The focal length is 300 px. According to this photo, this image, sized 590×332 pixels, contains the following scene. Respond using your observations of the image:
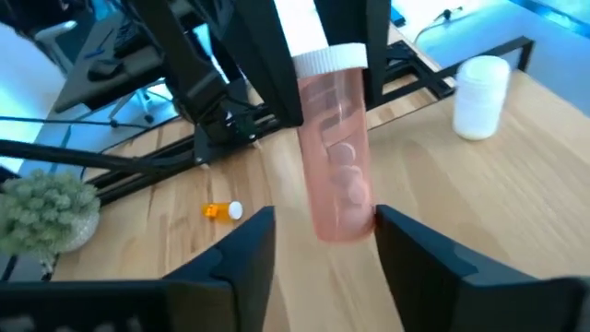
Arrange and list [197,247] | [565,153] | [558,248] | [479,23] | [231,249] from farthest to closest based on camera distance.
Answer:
[479,23], [197,247], [565,153], [558,248], [231,249]

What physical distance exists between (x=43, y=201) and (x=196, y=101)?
0.28 metres

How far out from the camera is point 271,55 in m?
0.09

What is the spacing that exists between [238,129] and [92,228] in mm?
308

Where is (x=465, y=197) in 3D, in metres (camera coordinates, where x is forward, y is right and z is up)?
(0.221, 0.122, -0.024)

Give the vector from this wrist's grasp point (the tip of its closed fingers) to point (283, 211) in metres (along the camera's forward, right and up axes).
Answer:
(0.335, -0.037, -0.049)

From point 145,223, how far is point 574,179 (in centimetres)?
56.8

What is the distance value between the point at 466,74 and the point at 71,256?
657mm

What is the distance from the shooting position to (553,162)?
21.6 cm

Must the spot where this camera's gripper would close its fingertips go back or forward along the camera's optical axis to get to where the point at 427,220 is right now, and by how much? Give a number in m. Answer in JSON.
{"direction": "forward", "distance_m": 0.111}

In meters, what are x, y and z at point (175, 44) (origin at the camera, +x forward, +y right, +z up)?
(0.404, -0.172, 0.166)

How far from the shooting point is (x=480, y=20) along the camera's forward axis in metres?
1.85

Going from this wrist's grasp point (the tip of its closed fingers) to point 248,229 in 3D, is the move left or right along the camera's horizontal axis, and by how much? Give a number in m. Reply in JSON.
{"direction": "left", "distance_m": 0.025}

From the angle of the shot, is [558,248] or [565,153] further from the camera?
[565,153]

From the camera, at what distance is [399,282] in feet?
0.28

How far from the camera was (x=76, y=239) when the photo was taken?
1.605ft

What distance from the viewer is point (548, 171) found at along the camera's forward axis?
0.21m

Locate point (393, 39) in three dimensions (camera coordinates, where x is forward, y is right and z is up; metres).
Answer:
(0.601, 0.186, 0.257)

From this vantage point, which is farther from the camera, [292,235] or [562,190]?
[292,235]

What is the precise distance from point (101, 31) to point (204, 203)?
947 mm

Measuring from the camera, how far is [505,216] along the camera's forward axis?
0.20 metres

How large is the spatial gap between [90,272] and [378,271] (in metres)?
0.47

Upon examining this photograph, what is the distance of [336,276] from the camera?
363 millimetres

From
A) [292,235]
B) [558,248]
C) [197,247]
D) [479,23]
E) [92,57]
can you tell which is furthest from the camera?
[479,23]

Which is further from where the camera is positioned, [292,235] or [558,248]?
[292,235]

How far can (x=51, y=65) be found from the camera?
2.56 metres

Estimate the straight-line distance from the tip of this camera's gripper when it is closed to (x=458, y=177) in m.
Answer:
0.17
